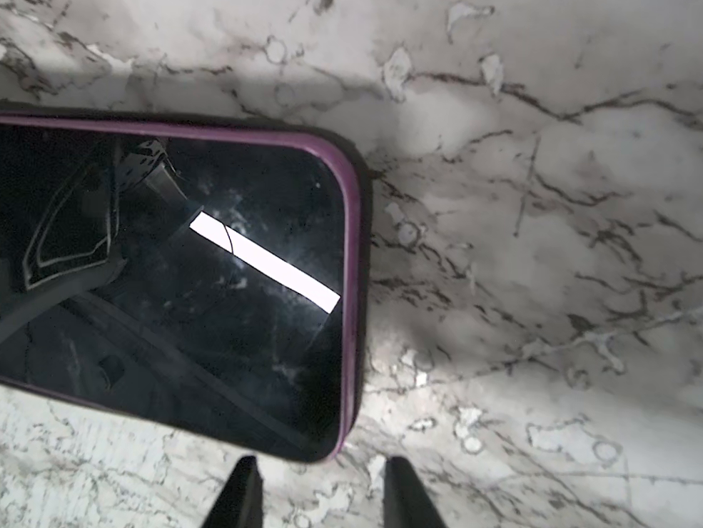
Measured from the fingertips, the purple phone seen at 118,262 is 6.4 centimeters away.
